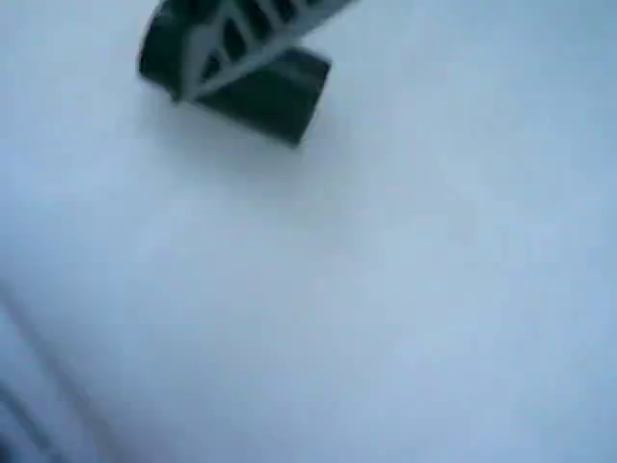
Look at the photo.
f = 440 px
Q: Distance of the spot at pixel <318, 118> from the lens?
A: 8.2 in
